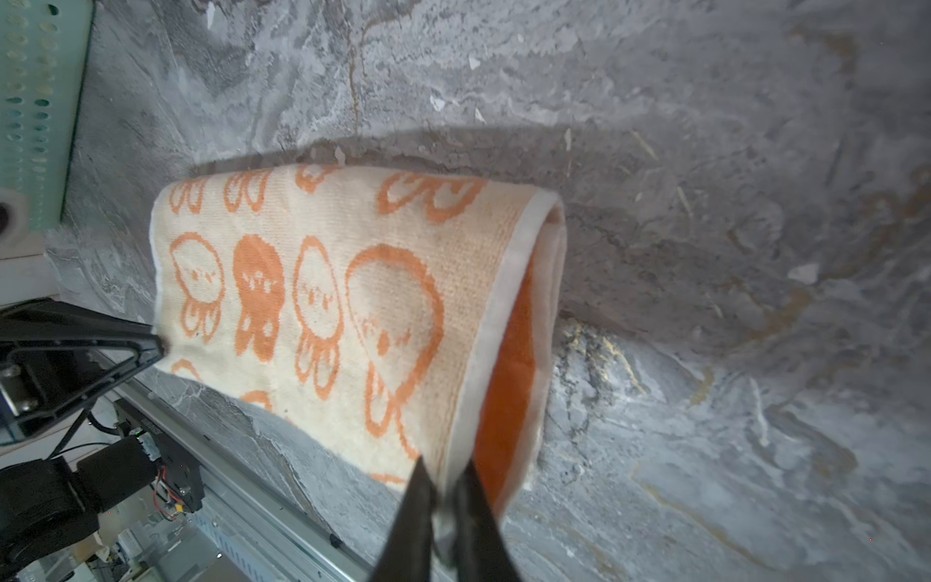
Input: What lateral and vertical jog brings the TCP onto the line toward the orange-and-cream towel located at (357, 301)? Measure in centimeters. A rough figure will do.
Output: left by 3; up by 3
Input: How far forward of the tool tip is the orange-and-cream towel, along the tool axis? Measure in centimeters. A rough figure will do. Digits only.
Output: 4
